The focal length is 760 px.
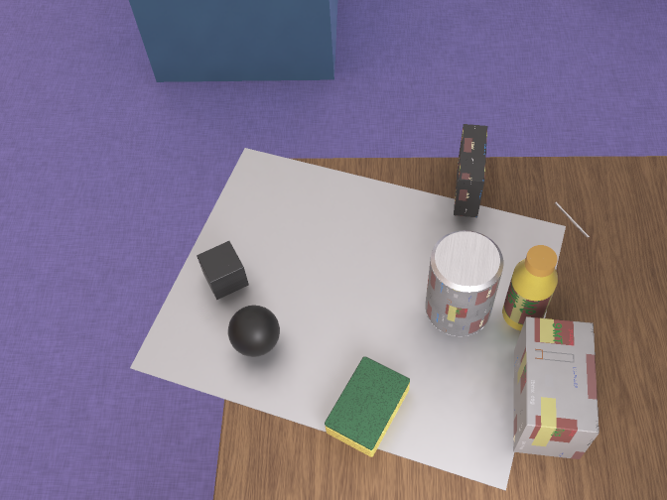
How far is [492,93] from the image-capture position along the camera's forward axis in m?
2.03

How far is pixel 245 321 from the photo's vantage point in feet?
2.65

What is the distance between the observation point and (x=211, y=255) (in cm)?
87.3

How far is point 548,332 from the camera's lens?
0.76 metres

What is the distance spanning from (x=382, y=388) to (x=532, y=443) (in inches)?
6.21

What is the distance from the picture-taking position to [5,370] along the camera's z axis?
5.455ft

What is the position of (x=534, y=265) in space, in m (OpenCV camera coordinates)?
(0.200, 0.015, 0.756)

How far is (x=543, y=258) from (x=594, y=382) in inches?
5.06

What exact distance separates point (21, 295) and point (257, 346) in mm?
1151

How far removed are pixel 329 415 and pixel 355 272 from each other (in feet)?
0.62

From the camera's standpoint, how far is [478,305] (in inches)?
30.95

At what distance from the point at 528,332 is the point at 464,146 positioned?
0.25 m

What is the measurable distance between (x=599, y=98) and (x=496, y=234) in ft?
4.10

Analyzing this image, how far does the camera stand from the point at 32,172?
196.0cm

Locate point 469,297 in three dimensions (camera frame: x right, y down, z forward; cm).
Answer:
(13.8, 4.8, 76.8)

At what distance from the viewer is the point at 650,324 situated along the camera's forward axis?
0.85 meters

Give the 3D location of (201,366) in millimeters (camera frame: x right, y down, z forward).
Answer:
(-146, 130, 845)

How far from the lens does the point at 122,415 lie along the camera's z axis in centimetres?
159.5
